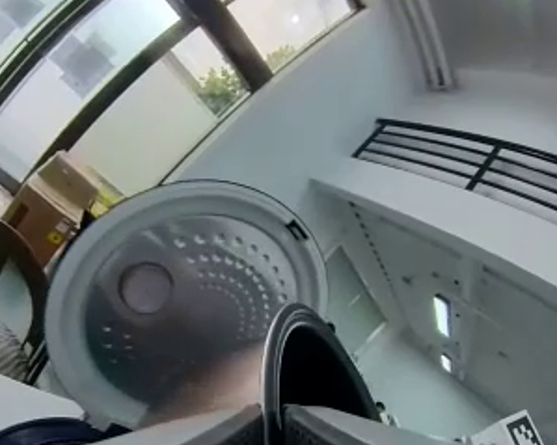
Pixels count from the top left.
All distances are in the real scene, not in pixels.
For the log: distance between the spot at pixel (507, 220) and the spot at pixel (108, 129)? The vector from the spot at pixel (507, 220) to the spot at pixel (108, 129) has a length of 408.7 cm.
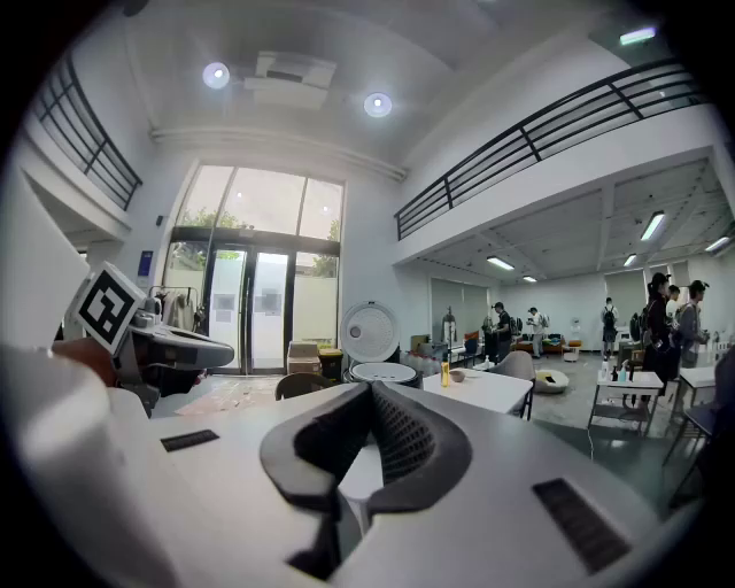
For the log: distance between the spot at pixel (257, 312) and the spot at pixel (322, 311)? The vector from the spot at pixel (257, 312) to the spot at pixel (322, 311) has a length of 144.3 cm.
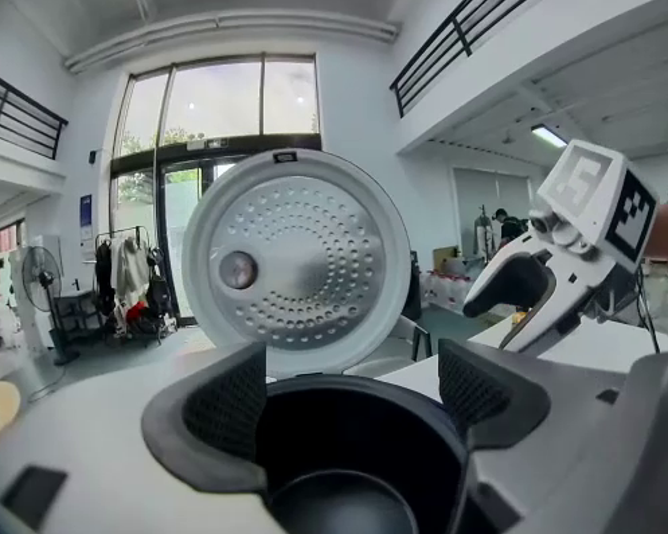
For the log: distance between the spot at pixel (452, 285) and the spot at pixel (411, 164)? The vector from the spot at pixel (452, 285) to the spot at pixel (411, 164) has a length of 235.8 cm.
